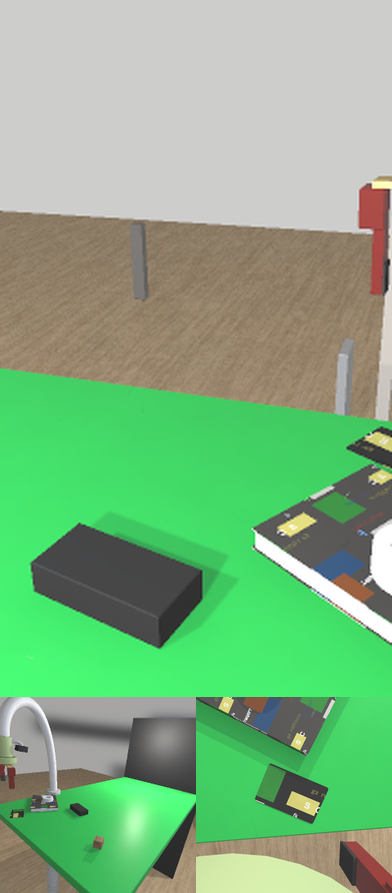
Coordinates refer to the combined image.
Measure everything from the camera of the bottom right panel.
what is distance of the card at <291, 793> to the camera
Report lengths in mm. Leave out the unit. 274
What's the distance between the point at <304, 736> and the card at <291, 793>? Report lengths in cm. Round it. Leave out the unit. 7
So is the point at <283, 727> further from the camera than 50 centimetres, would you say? no
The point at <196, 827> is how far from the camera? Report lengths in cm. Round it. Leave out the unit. 28
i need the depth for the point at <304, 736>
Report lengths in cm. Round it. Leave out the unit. 25
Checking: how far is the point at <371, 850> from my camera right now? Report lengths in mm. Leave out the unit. 1263
